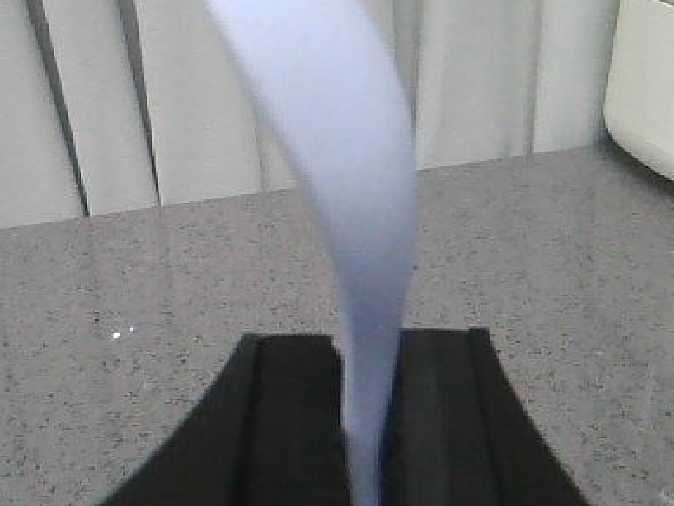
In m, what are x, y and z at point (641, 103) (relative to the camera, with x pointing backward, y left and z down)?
(-0.730, -0.264, -0.130)

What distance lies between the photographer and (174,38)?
690 millimetres

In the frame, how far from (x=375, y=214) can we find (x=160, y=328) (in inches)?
21.09

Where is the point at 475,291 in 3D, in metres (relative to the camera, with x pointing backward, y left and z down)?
(-0.632, -0.102, 0.029)

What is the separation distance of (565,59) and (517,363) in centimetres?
35.2

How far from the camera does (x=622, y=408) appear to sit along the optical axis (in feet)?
1.708

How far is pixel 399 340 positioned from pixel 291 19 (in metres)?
0.039

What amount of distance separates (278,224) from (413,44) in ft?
0.672

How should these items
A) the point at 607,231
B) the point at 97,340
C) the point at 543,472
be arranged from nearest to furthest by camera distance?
the point at 543,472, the point at 97,340, the point at 607,231

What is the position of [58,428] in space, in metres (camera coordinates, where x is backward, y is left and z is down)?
(-0.529, 0.165, 0.103)

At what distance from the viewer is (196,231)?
2.374 ft

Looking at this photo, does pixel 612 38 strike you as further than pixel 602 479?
Yes

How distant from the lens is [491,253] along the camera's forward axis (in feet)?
2.213

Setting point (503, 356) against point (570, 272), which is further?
point (570, 272)

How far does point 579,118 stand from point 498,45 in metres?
0.115

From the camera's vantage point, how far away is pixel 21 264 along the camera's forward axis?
2.272ft

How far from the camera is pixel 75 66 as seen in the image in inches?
26.88

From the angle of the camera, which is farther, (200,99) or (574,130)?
(574,130)

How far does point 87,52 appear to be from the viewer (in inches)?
26.75

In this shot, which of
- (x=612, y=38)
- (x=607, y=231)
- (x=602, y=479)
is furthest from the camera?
(x=612, y=38)

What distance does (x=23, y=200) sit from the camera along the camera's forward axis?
73.1cm

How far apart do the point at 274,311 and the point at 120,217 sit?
205 mm

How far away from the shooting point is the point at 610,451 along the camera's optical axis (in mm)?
492
